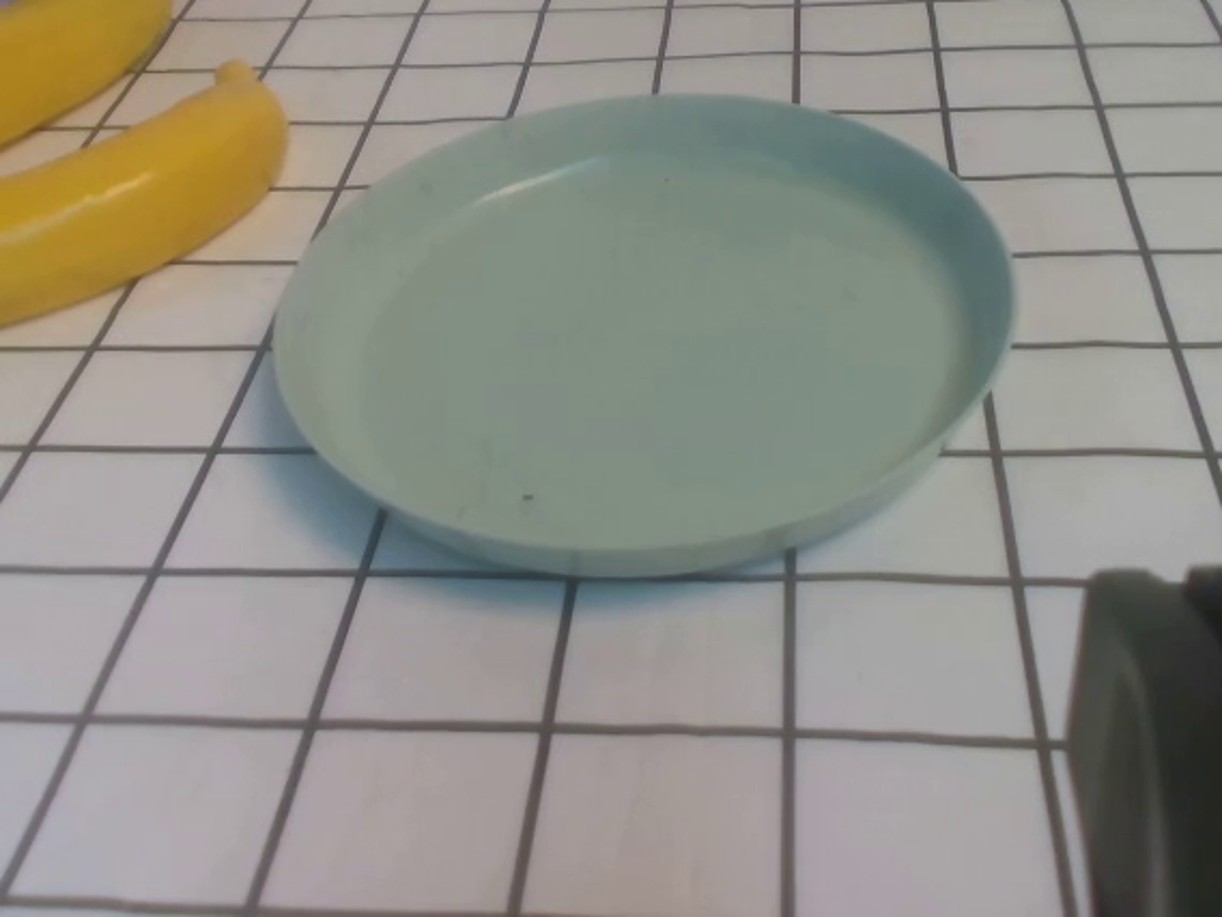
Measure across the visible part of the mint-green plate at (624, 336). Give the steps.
Real size ≈ 19.5 cm
Edge pixels: (276, 336), (1007, 336)
Apparent size = 1007 - 276 = 731 px
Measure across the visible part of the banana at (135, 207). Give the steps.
Real size ≈ 3.9 cm
Edge pixels: (103, 143), (164, 262)
Apparent size = √((164 - 103)² + (262 - 143)²) = 134 px
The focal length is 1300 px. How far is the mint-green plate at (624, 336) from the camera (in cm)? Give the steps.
Distance from the camera = focal length · real size / apparent size = 1300 · 19.5 / 731 = 34.7 cm
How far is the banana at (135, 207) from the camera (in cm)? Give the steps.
Distance from the camera = focal length · real size / apparent size = 1300 · 3.9 / 134 = 37.8 cm
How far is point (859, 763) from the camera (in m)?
0.267
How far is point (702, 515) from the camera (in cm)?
31.7
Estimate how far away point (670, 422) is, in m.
0.342
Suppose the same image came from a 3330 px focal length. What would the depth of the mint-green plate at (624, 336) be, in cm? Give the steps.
Distance from the camera = focal length · real size / apparent size = 3330 · 19.5 / 731 = 88.8 cm
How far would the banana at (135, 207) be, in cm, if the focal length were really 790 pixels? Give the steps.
Distance from the camera = focal length · real size / apparent size = 790 · 3.9 / 134 = 23.0 cm
